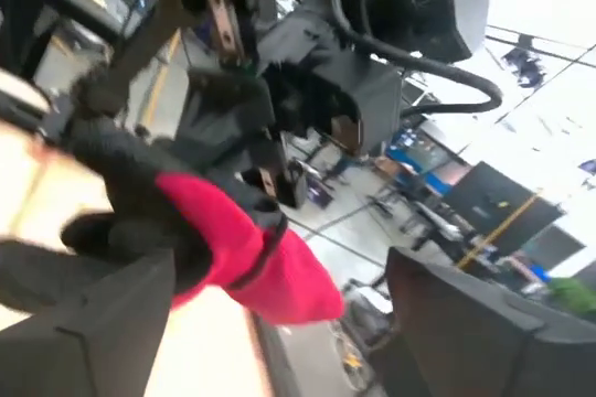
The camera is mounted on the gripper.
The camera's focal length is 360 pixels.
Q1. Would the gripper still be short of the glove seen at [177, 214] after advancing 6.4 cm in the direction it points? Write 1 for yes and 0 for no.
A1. 0

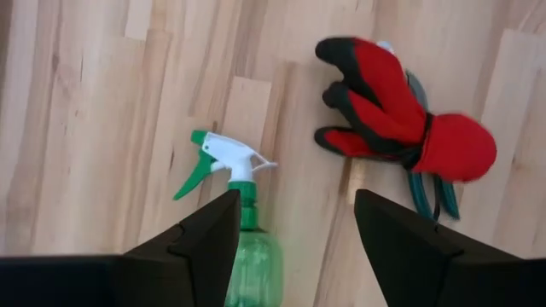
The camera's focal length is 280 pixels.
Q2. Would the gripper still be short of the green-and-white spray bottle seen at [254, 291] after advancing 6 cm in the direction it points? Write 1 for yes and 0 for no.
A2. 1

